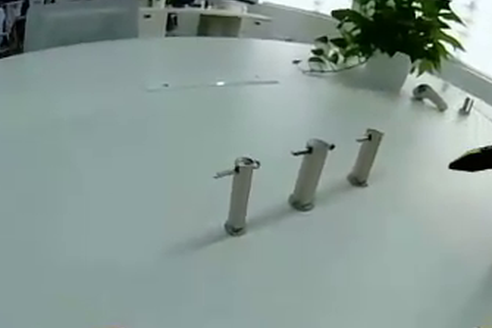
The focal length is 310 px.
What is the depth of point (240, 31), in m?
2.89
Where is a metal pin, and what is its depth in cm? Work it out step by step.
Location: (359, 174)
Endpoints: (355, 184), (373, 129)
Apparent size = √((373 − 355)² + (184 − 129)²) = 58 px
Physical size ≈ 6.6 cm
Distance from the camera = focal length × physical size ÷ apparent size = 310 × 6.6 ÷ 58 = 35.3 cm
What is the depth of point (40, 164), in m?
0.25
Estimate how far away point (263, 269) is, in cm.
22.3
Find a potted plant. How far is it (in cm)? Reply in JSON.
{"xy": [395, 34], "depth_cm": 76.2}
